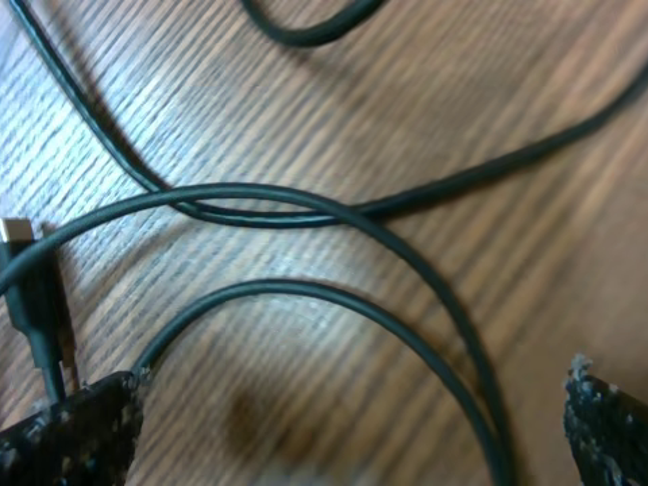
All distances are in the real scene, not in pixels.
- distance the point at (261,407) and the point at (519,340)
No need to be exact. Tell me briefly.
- roughly 74 millimeters
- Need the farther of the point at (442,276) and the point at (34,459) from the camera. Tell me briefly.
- The point at (442,276), by depth.
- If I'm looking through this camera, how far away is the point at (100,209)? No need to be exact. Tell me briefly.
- It's about 127 millimeters away.
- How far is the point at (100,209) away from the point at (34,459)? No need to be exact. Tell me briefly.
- Roughly 74 millimeters.
